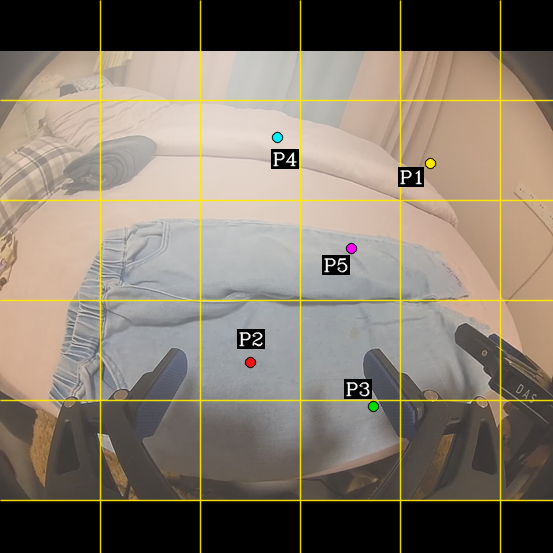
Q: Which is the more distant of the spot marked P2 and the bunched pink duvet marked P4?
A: bunched pink duvet marked P4
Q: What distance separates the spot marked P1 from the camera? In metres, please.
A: 0.888
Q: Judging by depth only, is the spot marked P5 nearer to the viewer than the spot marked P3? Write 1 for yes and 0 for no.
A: 0
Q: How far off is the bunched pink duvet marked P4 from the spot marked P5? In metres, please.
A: 0.465
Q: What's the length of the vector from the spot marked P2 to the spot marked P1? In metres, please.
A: 1.479
